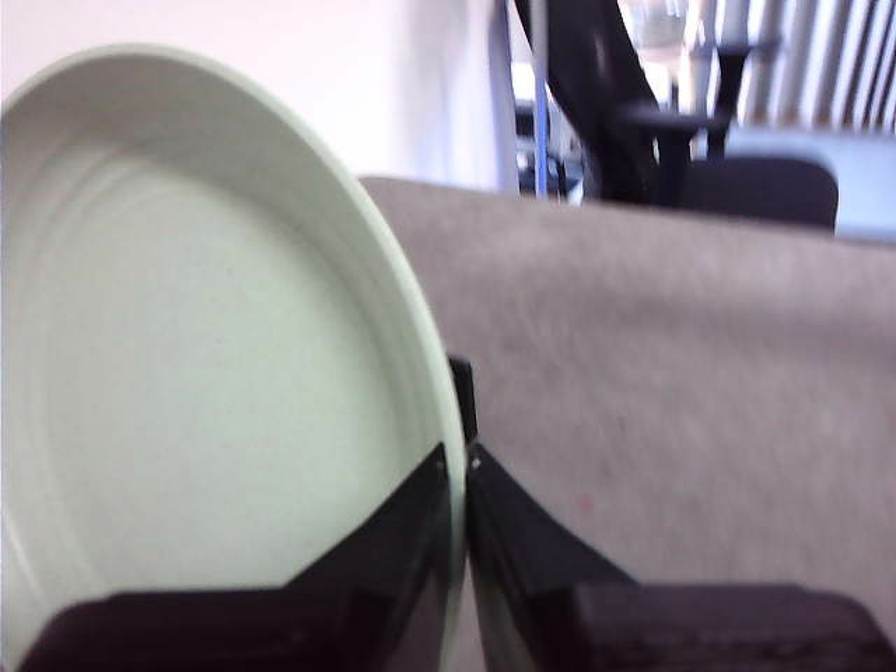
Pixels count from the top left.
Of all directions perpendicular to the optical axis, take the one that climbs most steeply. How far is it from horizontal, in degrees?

53

